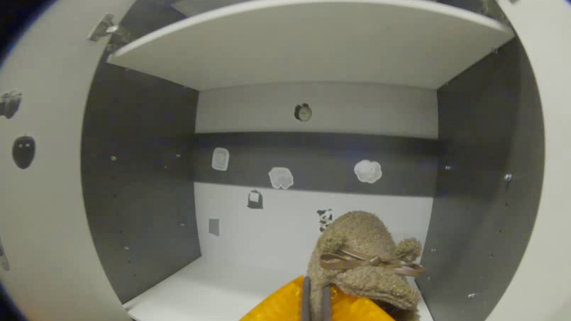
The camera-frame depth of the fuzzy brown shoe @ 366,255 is 12.7 centimeters.
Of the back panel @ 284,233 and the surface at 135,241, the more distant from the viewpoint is the back panel @ 284,233.
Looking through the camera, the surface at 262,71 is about 37.0 centimeters away.
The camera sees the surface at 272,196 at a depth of 43.7 centimeters.
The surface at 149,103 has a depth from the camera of 34.5 centimeters.
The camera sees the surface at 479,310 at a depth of 11.3 centimeters.
